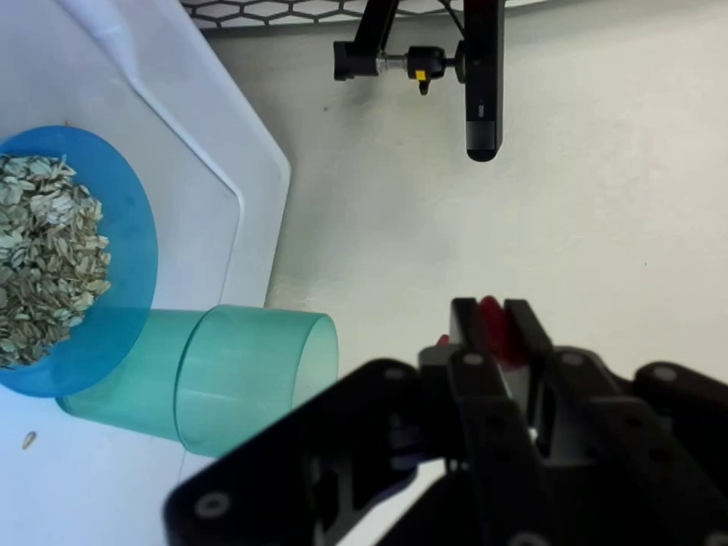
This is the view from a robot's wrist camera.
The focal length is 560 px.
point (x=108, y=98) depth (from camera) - 33.7 cm
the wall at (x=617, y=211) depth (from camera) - 60.0 cm
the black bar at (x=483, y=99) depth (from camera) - 47.8 cm
